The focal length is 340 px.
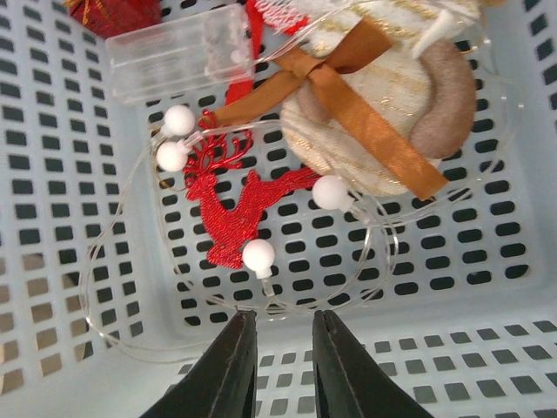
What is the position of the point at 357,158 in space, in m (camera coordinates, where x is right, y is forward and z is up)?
(0.049, 0.205, 0.031)

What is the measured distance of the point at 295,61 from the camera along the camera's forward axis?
203mm

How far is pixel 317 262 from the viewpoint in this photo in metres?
0.221

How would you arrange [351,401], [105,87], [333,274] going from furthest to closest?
1. [105,87]
2. [333,274]
3. [351,401]

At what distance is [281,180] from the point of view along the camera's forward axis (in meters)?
0.222

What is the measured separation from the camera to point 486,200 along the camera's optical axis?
197 mm

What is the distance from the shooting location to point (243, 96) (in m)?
0.221

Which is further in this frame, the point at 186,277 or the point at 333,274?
the point at 186,277

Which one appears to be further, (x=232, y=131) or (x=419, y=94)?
(x=232, y=131)

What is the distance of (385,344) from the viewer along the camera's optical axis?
196 millimetres

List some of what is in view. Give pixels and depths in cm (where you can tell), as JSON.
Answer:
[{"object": "brown ribbon", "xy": [383, 122], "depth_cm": 18.7}, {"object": "clear plastic box", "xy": [179, 52]}, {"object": "red glitter reindeer", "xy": [231, 214], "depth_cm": 23.0}]

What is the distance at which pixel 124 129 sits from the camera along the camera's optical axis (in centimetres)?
24.9

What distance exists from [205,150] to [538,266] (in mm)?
212

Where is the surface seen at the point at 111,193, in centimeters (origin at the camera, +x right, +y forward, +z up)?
(-11.5, 23.9, 1.2)

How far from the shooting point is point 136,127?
0.253 meters

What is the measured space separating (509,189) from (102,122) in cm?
26.6

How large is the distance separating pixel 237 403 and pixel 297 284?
0.521 ft

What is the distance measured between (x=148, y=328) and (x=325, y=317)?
0.193 m
